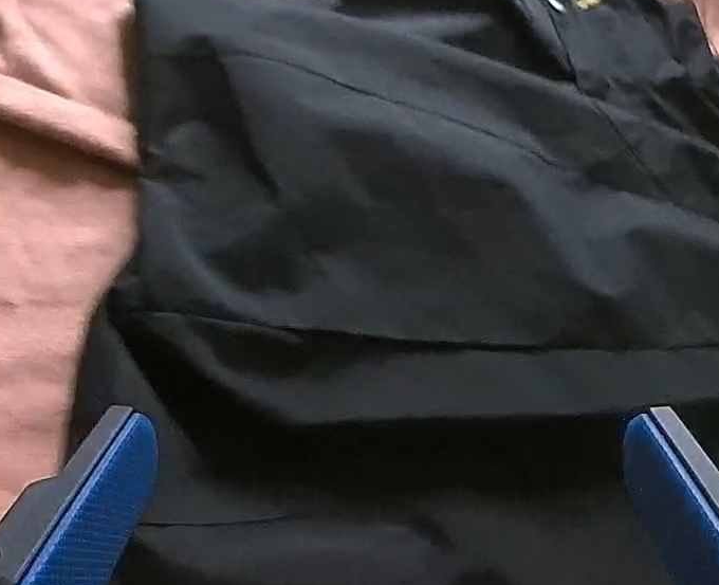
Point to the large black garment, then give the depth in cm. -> [444, 218], 27.5 cm
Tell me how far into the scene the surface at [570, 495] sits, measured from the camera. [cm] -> 24.2 cm.
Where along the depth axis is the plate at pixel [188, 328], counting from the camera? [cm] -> I'd need a view that shows the plate, and this one doesn't.
